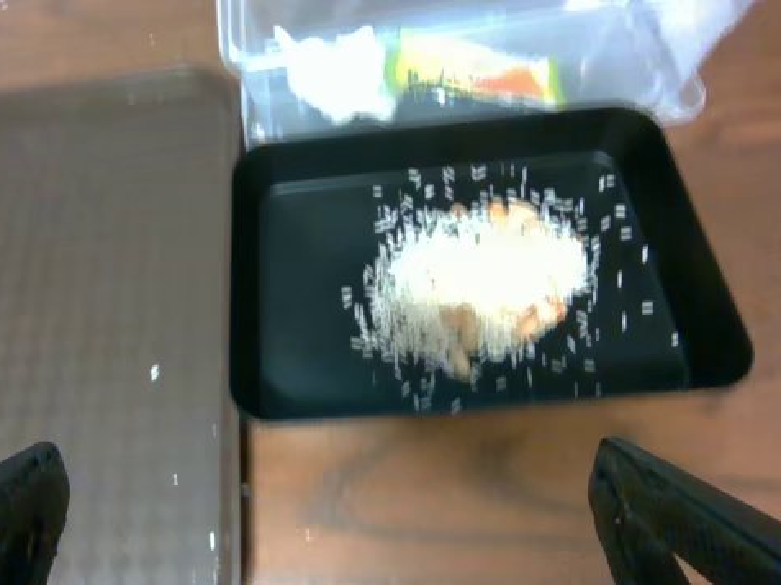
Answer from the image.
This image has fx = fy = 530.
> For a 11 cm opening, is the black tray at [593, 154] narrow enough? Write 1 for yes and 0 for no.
0
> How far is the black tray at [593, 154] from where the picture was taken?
Approx. 35.9 cm.
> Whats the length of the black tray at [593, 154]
Approx. 27.3 cm.
